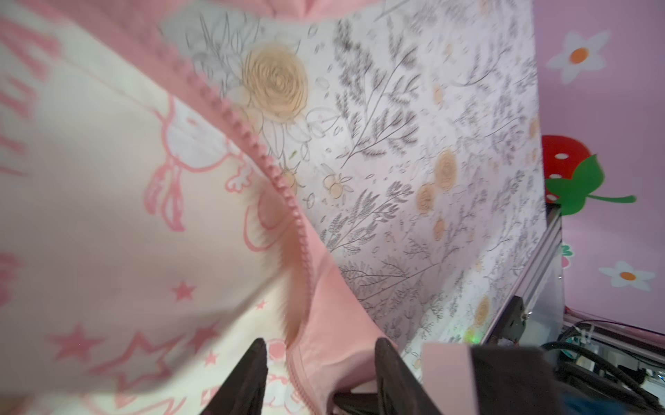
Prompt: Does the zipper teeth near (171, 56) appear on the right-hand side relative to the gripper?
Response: Nope.

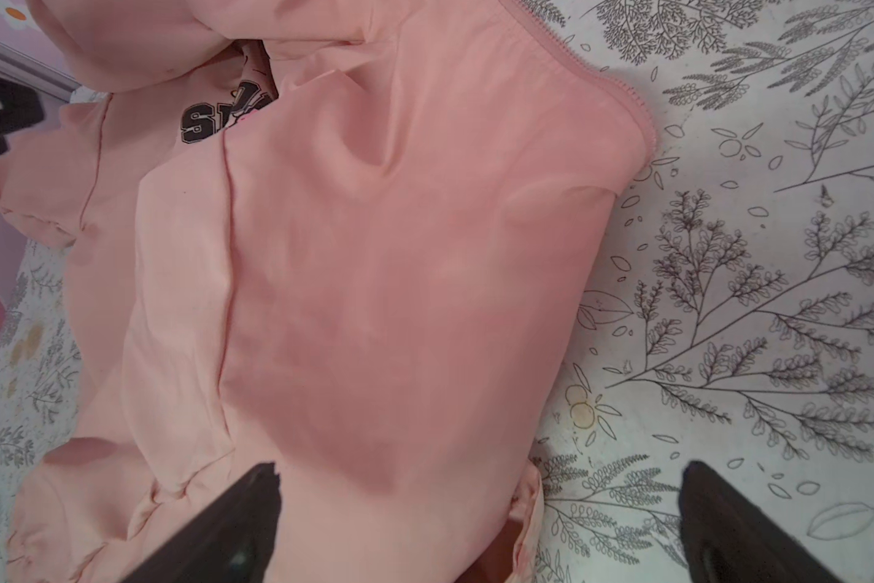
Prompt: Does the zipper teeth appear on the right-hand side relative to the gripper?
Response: Yep.

